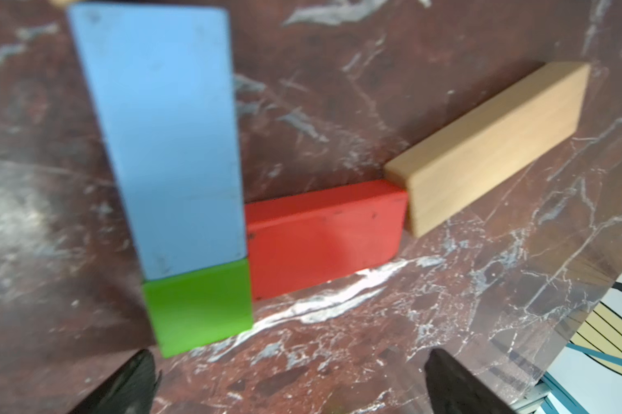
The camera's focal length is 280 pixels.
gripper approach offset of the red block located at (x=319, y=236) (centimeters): 1.7
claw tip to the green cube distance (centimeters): 3.8
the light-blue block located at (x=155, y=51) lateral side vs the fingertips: left
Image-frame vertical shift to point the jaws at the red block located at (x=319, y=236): up
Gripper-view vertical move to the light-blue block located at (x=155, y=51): up
